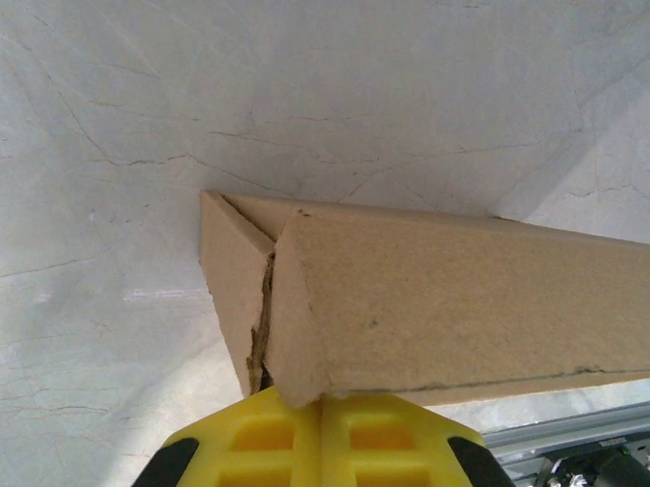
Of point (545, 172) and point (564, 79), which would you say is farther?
point (545, 172)

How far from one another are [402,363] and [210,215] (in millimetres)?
132

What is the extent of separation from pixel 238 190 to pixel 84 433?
0.571 feet

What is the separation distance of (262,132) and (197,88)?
37 millimetres

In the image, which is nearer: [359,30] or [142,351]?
[359,30]

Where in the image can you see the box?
(458,304)

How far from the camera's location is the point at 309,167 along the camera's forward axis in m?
0.221

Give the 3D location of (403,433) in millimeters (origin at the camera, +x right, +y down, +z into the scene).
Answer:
(15, 33, 69)

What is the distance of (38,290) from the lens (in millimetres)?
197

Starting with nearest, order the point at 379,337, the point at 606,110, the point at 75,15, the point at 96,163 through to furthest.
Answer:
the point at 379,337
the point at 75,15
the point at 96,163
the point at 606,110

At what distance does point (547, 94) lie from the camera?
25.6cm

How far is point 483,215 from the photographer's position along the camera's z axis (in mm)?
276

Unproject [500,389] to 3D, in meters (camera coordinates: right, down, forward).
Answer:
(0.033, 0.026, 0.072)

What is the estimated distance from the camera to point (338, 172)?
0.228 meters

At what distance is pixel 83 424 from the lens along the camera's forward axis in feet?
0.767

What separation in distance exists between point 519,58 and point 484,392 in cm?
23.7

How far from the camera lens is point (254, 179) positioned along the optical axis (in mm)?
213

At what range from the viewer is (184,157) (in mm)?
197
